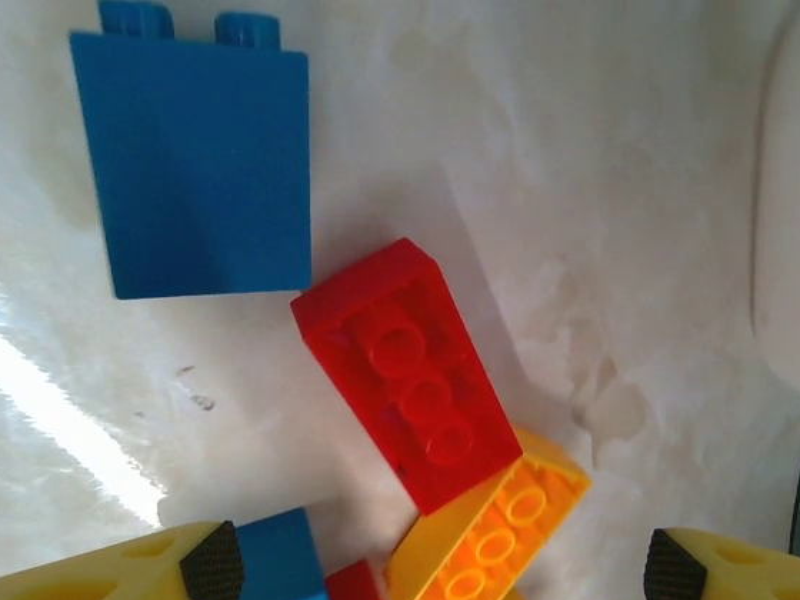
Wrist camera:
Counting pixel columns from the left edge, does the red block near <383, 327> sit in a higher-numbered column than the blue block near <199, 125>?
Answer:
Yes
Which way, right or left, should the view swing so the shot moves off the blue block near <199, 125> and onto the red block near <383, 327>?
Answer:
Right
